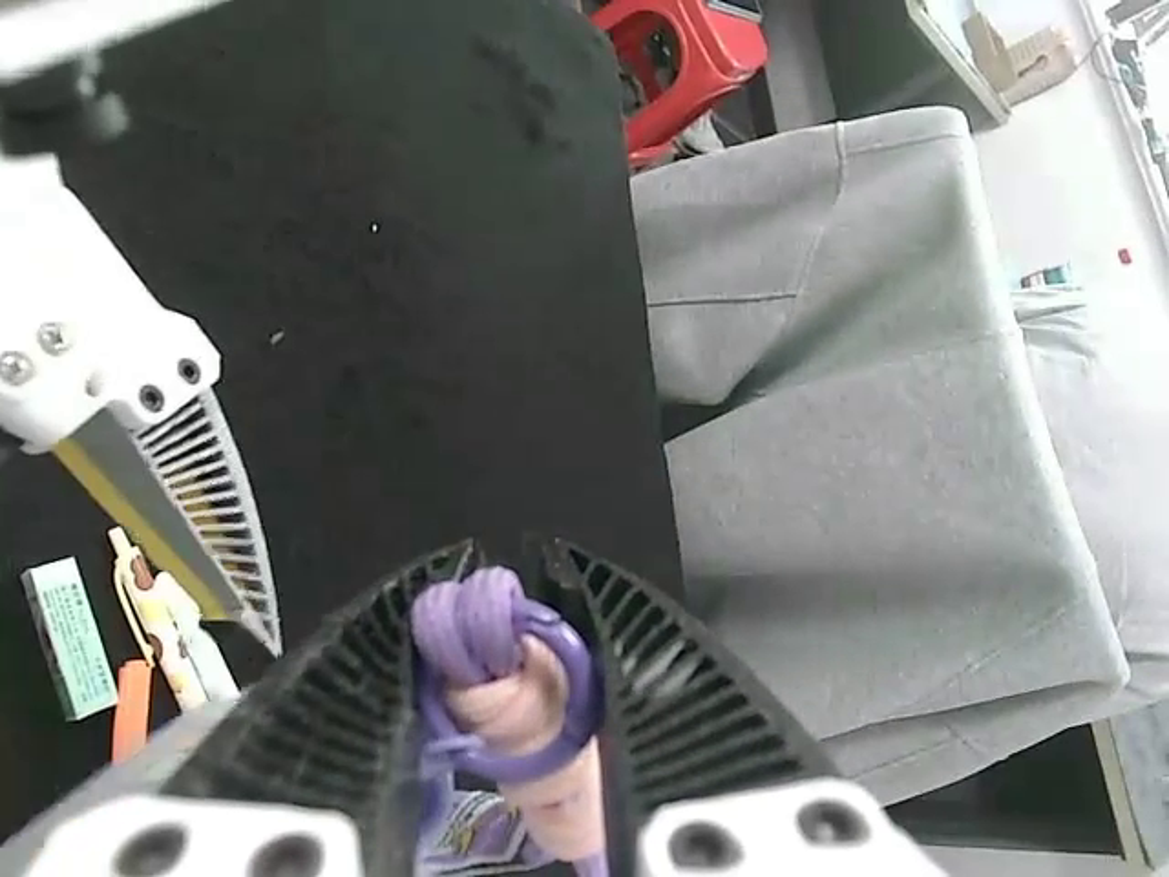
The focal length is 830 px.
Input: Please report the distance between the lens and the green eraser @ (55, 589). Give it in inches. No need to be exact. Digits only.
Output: 13
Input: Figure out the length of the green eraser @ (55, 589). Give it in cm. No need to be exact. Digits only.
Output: 6
